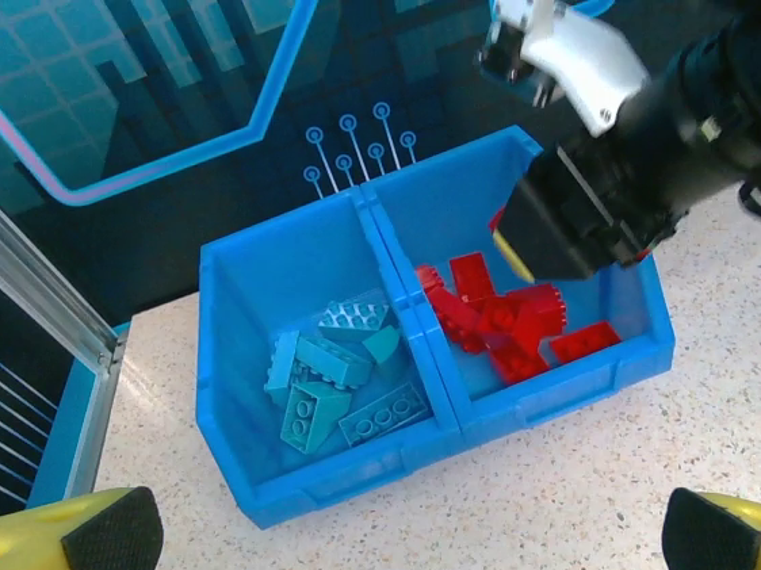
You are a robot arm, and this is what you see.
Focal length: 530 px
Question: Suppose the image is mirrored so that its left and right trade places. Is the red lego at (597, 337) then on the right or left side?
(1) right (2) left
Answer: (2) left

Question: If you edit the photo so the red lego at (597, 337) and the blue lego at (317, 405) trade places, would the blue lego at (317, 405) then be on the right or left of the red lego at (597, 337)?
(1) left (2) right
Answer: (2) right

Question: Would a sideways shift to the camera's left take the gripper toward or away from the blue lego at (317, 405)?
(1) toward (2) away from
Answer: (1) toward

